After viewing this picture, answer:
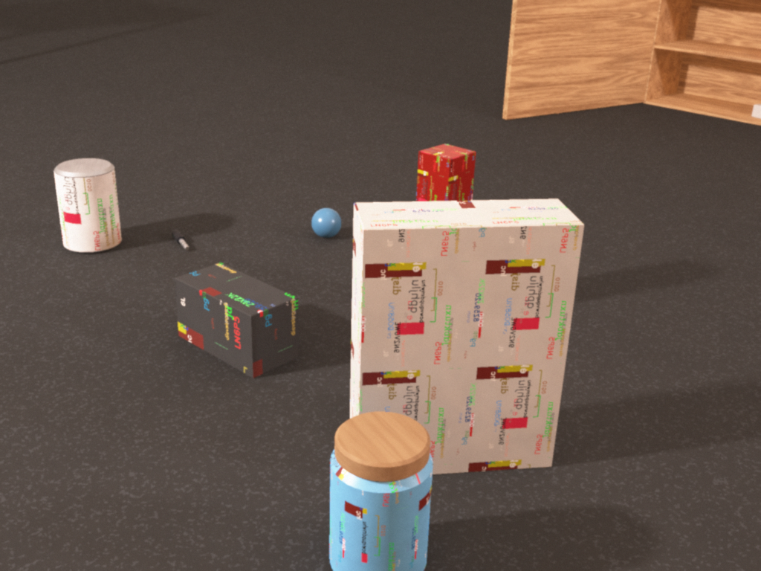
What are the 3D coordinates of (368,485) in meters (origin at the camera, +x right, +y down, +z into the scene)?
(-0.008, 0.129, 0.558)

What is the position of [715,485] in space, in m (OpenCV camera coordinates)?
(0.279, 0.166, 0.721)

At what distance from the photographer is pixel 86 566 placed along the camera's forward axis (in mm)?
613

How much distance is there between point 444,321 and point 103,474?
0.31m

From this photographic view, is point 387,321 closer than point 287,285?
Yes

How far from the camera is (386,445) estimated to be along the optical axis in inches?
22.41

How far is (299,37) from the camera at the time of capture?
2.86 metres

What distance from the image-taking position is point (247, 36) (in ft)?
9.36

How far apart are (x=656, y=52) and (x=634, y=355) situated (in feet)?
4.39

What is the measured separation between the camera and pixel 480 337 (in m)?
0.67

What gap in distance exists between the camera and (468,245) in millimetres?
639

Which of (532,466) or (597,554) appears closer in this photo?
(597,554)

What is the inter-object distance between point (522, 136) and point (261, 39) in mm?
1326

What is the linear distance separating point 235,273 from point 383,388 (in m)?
0.30

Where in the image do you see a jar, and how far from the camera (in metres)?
(380, 494), 0.556 metres

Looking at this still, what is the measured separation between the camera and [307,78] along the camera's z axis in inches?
88.05

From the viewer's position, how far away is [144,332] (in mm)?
936

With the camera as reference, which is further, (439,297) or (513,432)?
(513,432)
